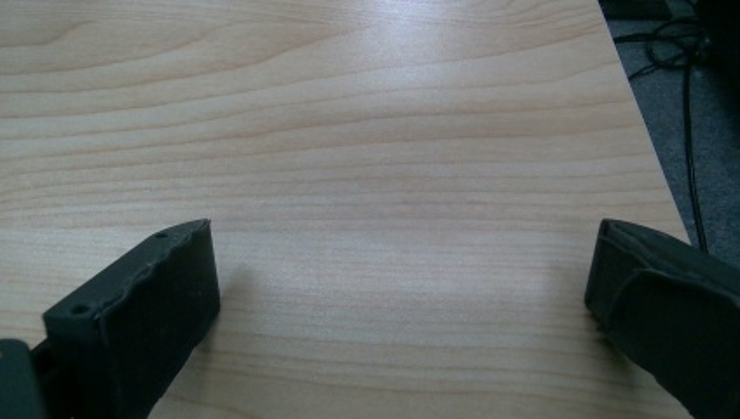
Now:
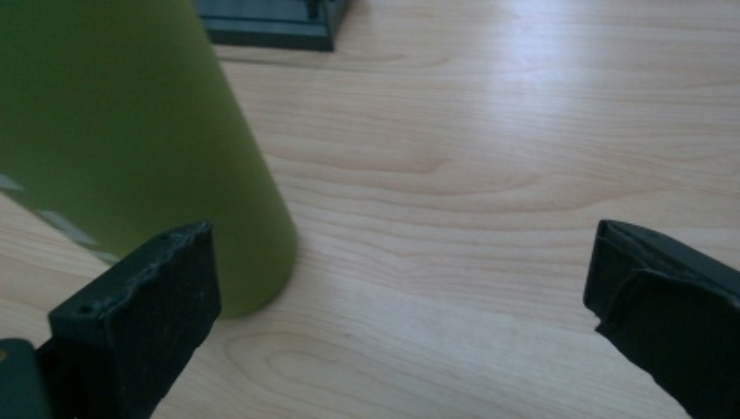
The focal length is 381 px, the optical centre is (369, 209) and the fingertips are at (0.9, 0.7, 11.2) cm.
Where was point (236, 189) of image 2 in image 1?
out of view
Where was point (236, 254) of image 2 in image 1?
out of view
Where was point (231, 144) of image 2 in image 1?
out of view
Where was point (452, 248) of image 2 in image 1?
[58, 145]
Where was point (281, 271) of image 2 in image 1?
out of view
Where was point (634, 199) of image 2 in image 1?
[334, 44]
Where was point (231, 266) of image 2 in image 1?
out of view
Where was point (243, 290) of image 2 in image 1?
out of view
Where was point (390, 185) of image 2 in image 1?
out of view
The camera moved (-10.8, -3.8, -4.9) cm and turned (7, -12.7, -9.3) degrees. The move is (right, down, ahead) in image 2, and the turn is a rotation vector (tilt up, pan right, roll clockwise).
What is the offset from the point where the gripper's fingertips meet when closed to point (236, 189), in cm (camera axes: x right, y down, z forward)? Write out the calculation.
Same point in image 1: out of view, so can't triangulate
Depth by eye ≈ 12.7 cm
Right of the camera = (x - centre x) · depth / focal length = (236 - 369) · 12.7 / 381 = -4.4 cm
Down from the camera = (y - centre y) · depth / focal length = (189 - 209) · 12.7 / 381 = -0.7 cm
From the fingertips = (right, down, depth) - fingertips = (-4.4, -0.7, 12.7) - (0.9, 0.7, 11.2) = (-5.3, -1.4, 1.5) cm
Would the fingertips close on that exact spot? no
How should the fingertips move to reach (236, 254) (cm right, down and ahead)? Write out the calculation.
Same point in image 1: out of view, so can't triangulate
Depth by eye ≈ 14.1 cm
Right of the camera = (x - centre x) · depth / focal length = (236 - 369) · 14.1 / 381 = -4.9 cm
Down from the camera = (y - centre y) · depth / focal length = (254 - 209) · 14.1 / 381 = 1.7 cm
From the fingertips = (right, down, depth) - fingertips = (-4.9, 1.7, 14.1) - (0.9, 0.7, 11.2) = (-5.8, 1.0, 2.9) cm
Would the fingertips close on that exact spot? no
